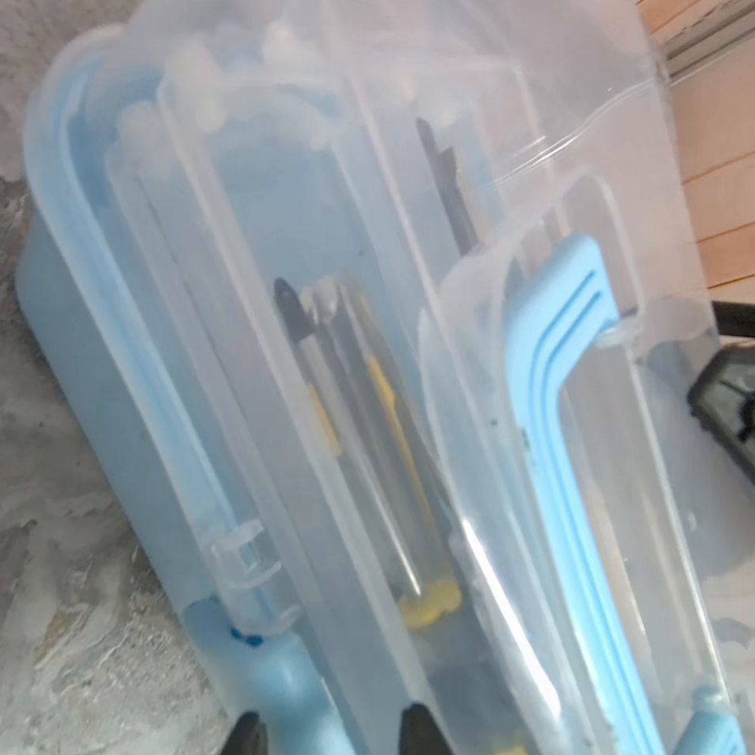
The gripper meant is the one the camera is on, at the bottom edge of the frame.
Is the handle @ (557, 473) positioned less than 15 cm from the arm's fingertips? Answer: Yep.
